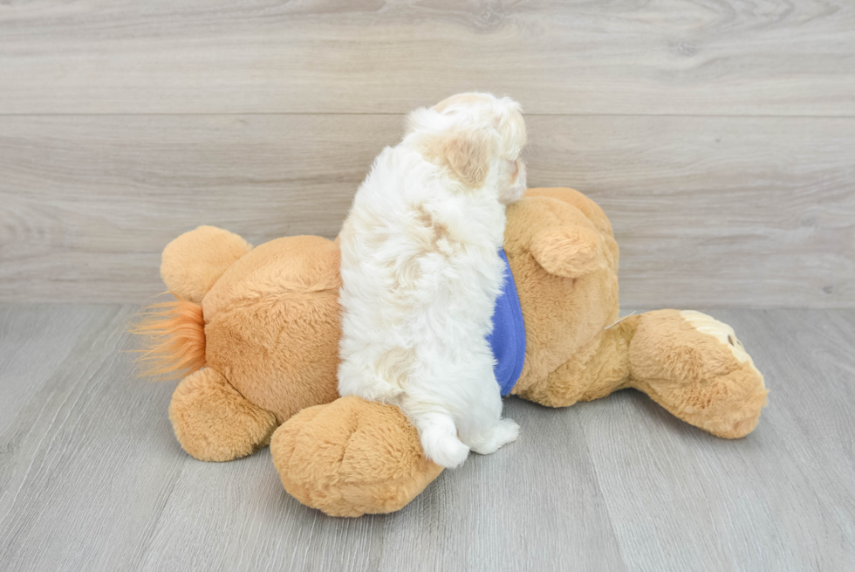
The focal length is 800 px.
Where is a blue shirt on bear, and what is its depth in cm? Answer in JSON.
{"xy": [508, 333], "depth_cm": 61.2}
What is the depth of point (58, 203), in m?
0.816
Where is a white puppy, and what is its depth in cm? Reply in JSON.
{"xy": [433, 274], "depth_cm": 56.9}
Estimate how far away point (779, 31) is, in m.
0.731
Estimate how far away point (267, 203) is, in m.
0.802
